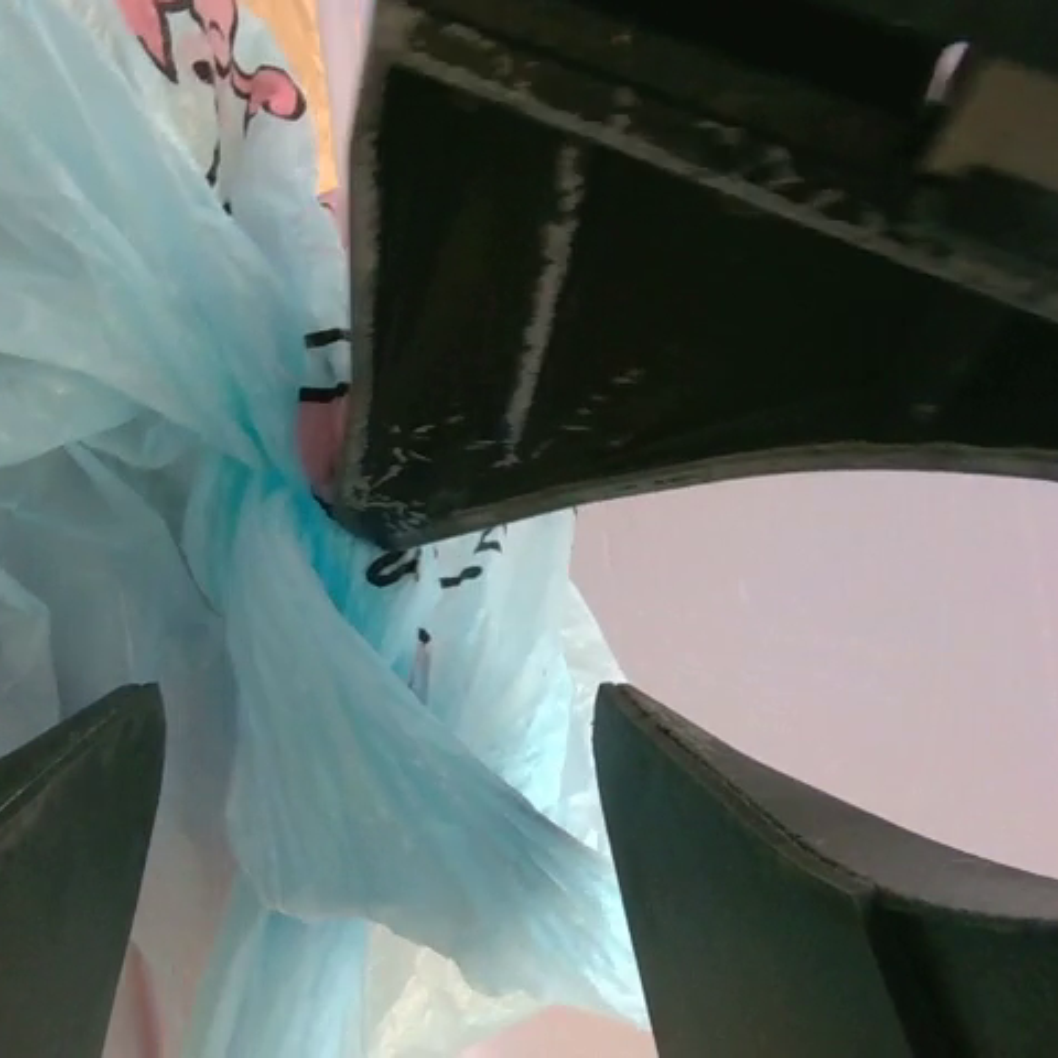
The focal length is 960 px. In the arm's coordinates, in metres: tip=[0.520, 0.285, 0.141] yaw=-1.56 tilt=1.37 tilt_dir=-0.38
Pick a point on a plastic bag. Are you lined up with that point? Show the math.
Plastic bag: pixel (320, 728)
Going straight down, the gripper lands at: (378, 711)
Error right in the image ≈ -0.003 m
Error up in the image ≈ -0.002 m
Image right, in the arm's axes = (cos(yaw), sin(yaw)) = (cos(-1.56), sin(-1.56)) = (0.011, -1.000)
Image up, in the arm's axes = (-sin(yaw), cos(yaw)) = (1.000, 0.011)
Move = error right × image right + error up × image up = -0.003 × (0.011, -1.000) + (-0.002) × (1.000, 0.011) = (-0.002, 0.003) m
Goal = tip + move = (0.520, 0.285) + (-0.002, 0.003) = (0.518, 0.288) m
Length of the move = √((-0.002)² + 0.003²) = 0.004 m
Lined up (within 0.02 m)? 0.004 < 0.02, so yes
